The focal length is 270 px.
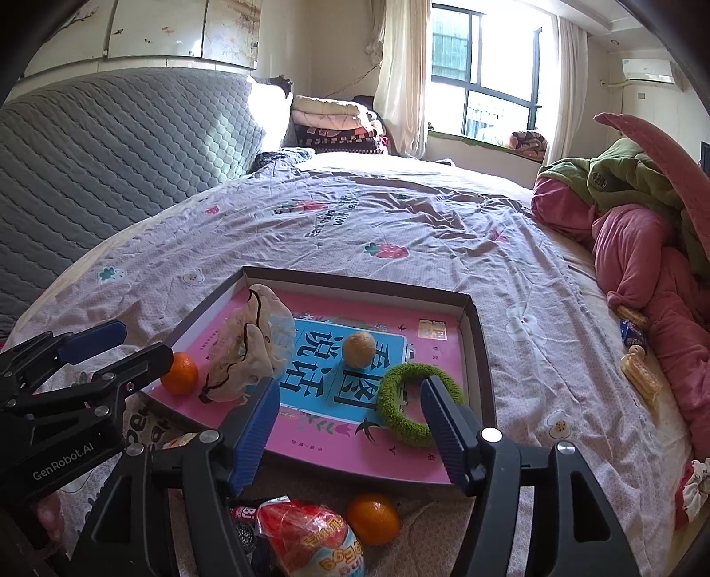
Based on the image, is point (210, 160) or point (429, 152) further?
point (429, 152)

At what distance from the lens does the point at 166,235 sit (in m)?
0.499

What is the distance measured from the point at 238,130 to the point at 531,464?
1424 mm

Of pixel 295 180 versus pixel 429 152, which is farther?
pixel 429 152

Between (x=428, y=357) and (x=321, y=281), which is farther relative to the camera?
(x=321, y=281)

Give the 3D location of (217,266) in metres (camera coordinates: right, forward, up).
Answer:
(-0.215, 0.394, 0.071)

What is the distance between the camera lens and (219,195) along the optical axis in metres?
0.688

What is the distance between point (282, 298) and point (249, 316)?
0.115m

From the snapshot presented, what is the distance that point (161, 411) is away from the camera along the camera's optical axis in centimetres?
17.8

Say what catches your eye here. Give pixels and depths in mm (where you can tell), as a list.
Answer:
- shallow grey box [482, 355]: 230 mm
- crumpled plastic bag [251, 351]: 203 mm
- dark snack packet [243, 517]
- green ring [406, 402]
- walnut [360, 349]: 235 mm
- red snack packet [311, 537]: 100 mm

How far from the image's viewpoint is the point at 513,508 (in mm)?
45

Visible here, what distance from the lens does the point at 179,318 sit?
30.1 centimetres

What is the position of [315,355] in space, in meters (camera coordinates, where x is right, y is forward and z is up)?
(-0.036, 0.262, -0.043)

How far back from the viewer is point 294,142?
1.602 metres

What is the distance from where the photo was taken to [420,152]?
2189mm

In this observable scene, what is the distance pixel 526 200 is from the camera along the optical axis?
0.820 metres

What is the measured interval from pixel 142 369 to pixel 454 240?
1.747 ft

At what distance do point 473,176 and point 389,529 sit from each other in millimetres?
1419
